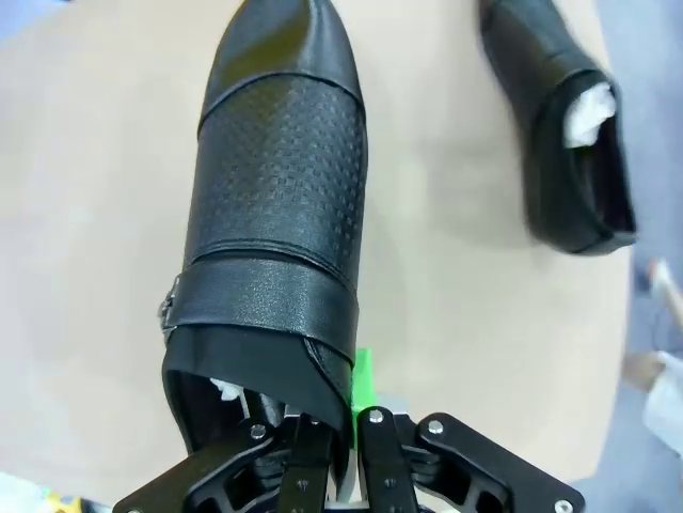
Tell me how far into the scene the glossy black shoe at (280, 204) sits, measured from the camera. (Unit: meters) -> The camera's distance to the glossy black shoe at (280, 204) comes out to 0.117 m.
Find the depth of the spot at (530, 219). (Unit: meters) -> The distance between the lens and the spot at (530, 219) is 0.300 m.
how far away is the spot at (439, 73) from the camera in this shot
(Unit: meters) -> The distance from the camera to the spot at (439, 73) is 0.287 m.
Which sits further from the lens, the spot at (561, 284) or the spot at (337, 343)? -> Of the spot at (337, 343) and the spot at (561, 284), the camera is farther from the spot at (561, 284).
Compare the spot at (169, 138) with the spot at (311, 113): which one is closer to the camera? -> Comparing the spot at (169, 138) and the spot at (311, 113), the smaller distance from the camera belongs to the spot at (311, 113).
